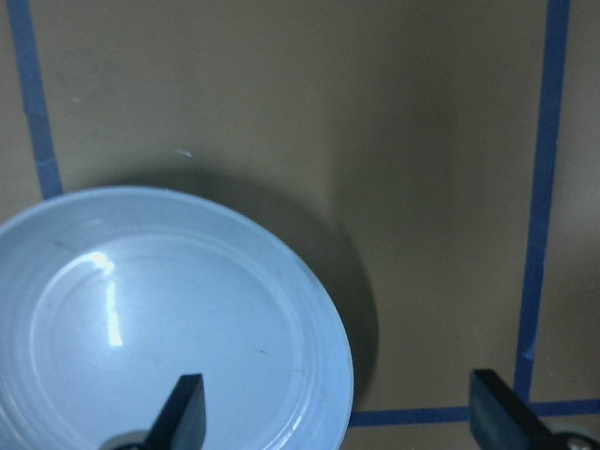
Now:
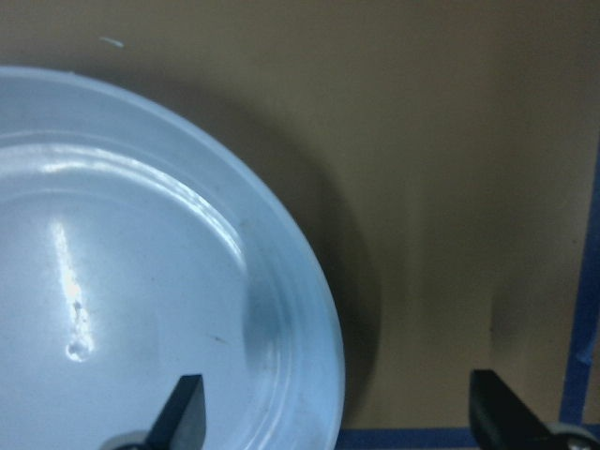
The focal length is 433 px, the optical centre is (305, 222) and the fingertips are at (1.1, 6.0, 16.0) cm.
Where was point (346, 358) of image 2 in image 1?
[354, 364]
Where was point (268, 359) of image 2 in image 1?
[298, 364]
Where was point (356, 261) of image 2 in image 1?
[361, 295]
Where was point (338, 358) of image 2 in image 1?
[348, 364]
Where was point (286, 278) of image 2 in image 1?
[310, 310]
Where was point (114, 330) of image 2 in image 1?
[188, 347]
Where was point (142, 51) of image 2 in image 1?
[203, 157]
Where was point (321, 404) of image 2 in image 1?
[337, 395]
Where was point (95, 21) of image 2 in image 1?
[170, 139]
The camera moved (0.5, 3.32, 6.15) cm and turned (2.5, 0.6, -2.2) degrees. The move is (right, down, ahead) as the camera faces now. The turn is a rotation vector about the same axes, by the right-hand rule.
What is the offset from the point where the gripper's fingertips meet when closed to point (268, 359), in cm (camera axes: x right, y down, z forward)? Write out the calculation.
Match in image 1: (298, 364)
Lens distortion: small
With the camera's turn undone = (298, 364) rotated by (-2.5, -0.6, 2.2) degrees = (287, 385)
Shift in y = 385 - 359 = 26 px
Pixels from centre = 385 - 222 = 163 px
Depth = (focal length × move down - pixels from centre × move ahead) / shift = (433 × 3.32 - 163 × 6.15) / 26 = (1437.56 - 1002.45) / 26 = 435.11 / 26 = 16.7 cm
Right of the camera = (x - centre x) × depth / focal length = (268 - 305) × 16.7 / 433 = -1.4 cm
Down from the camera = (y - centre y) × depth / focal length = (359 - 222) × 16.7 / 433 = 5.3 cm
Offset = (right, down, depth) - fingertips = (-1.4, 5.3, 16.7) - (1.1, 6.0, 16.0) = (-2.5, -0.7, 0.7) cm
If I closed now, would that point be between the fingertips? maybe
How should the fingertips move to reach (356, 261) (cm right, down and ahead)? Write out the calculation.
Match in image 1: (361, 295)
Lens distortion: small
With the camera's turn undone = (361, 295) rotated by (-2.5, -0.6, 2.2) degrees = (354, 317)
Shift in y = 317 - 261 = 56 px
Pixels from centre = 317 - 222 = 95 px
Depth = (focal length × move down - pixels from centre × move ahead) / shift = (433 × 3.32 - 95 × 6.15) / 56 = (1437.56 - 584.25) / 56 = 853.31 / 56 = 15.2 cm
Right of the camera = (x - centre x) × depth / focal length = (356 - 305) × 15.2 / 433 = 1.8 cm
Down from the camera = (y - centre y) × depth / focal length = (261 - 222) × 15.2 / 433 = 1.4 cm
Offset = (right, down, depth) - fingertips = (1.8, 1.4, 15.2) - (1.1, 6.0, 16.0) = (0.7, -4.6, -0.8) cm
If I closed now, would that point be between the fingertips? no
